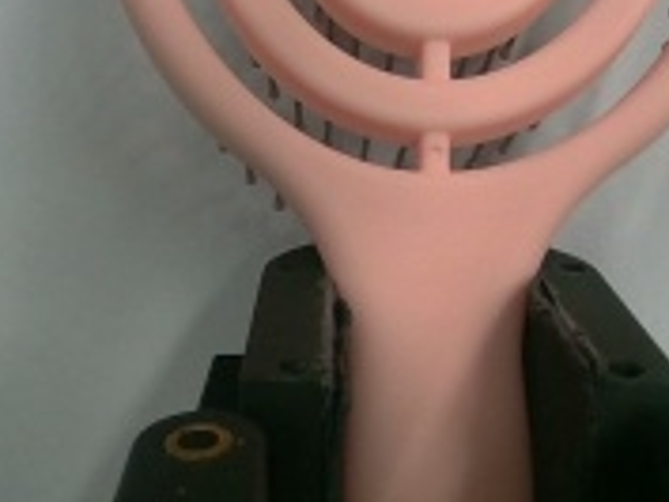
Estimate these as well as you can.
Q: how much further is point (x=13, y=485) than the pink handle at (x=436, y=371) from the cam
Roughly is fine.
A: ~4 centimetres.
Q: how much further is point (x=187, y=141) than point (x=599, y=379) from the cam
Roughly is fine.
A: ~6 centimetres.
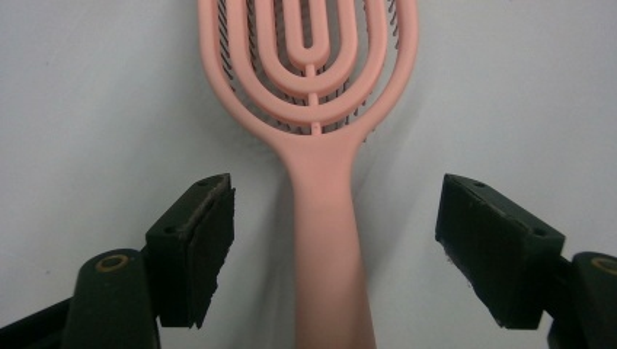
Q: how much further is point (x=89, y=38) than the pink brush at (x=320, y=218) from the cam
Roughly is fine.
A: ~4 centimetres.
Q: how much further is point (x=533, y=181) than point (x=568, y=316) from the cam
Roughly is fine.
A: ~8 centimetres.
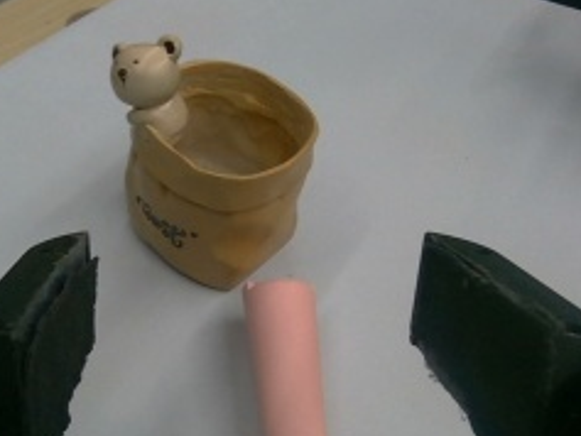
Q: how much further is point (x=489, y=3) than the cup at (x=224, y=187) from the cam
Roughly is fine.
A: ~29 centimetres.
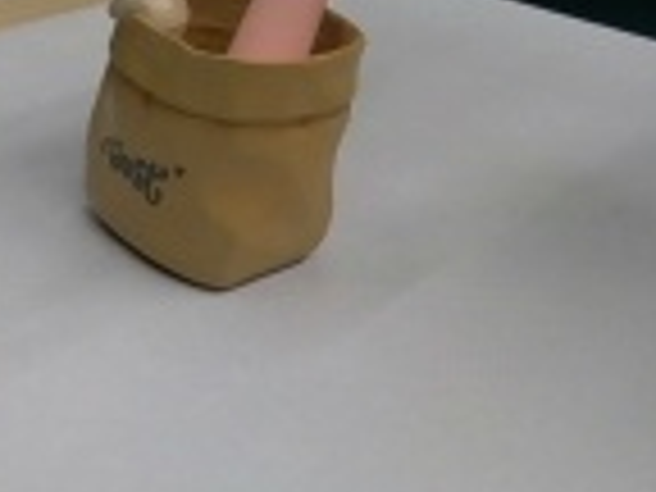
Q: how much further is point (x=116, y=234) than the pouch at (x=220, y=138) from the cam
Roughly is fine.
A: ~5 centimetres.
